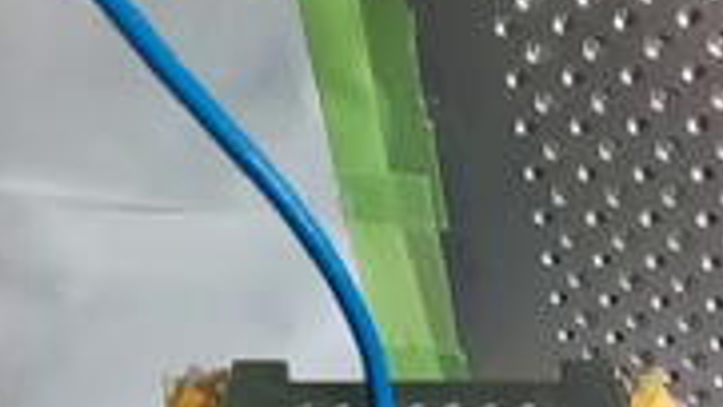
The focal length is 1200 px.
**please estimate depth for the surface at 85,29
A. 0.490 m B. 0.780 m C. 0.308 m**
A

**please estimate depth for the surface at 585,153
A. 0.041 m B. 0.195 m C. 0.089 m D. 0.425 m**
D

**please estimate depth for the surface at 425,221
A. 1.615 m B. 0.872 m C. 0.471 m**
C

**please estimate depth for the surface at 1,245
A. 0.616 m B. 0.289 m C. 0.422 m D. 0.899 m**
A

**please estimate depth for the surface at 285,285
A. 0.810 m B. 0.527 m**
B

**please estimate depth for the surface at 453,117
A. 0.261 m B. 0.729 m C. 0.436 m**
C

